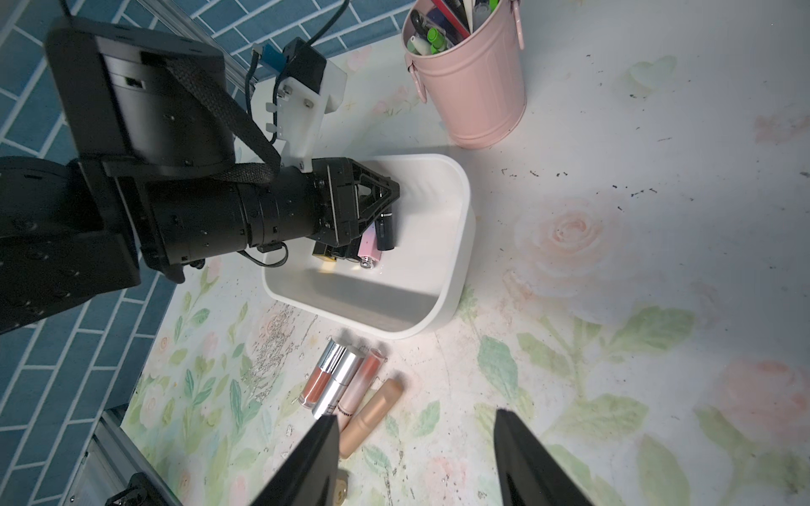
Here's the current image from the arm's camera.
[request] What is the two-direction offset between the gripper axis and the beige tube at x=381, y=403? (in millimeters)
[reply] left: 29 mm, down: 150 mm
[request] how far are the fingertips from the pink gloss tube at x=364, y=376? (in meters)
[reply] 0.215 m
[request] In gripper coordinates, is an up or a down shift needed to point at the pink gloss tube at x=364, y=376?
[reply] down
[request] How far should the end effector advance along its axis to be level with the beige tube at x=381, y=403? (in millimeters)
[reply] 128 mm
